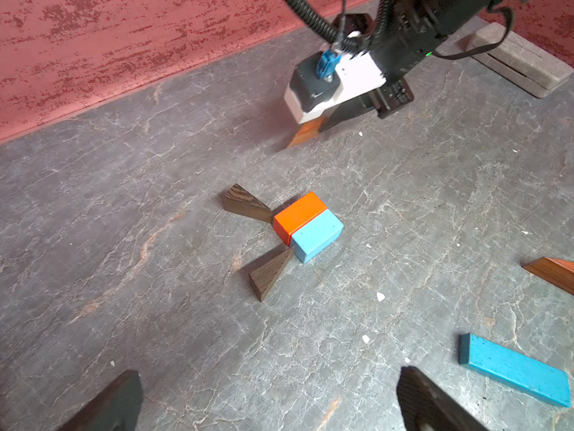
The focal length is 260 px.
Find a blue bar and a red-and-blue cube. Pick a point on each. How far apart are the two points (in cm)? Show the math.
Blue bar: at (513, 369), depth ≈ 25.4 cm
Red-and-blue cube: at (306, 225), depth ≈ 30.4 cm
Gap across the image ≈ 23.5 cm
Depth gap = 30.4 - 25.4 = 5.0 cm
Distance = √(gap across the image² + depth gap²) = √(23.5² + 5.0²) = 24.0 cm
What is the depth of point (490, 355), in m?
0.260
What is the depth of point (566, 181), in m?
0.376
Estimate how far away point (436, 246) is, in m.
0.327
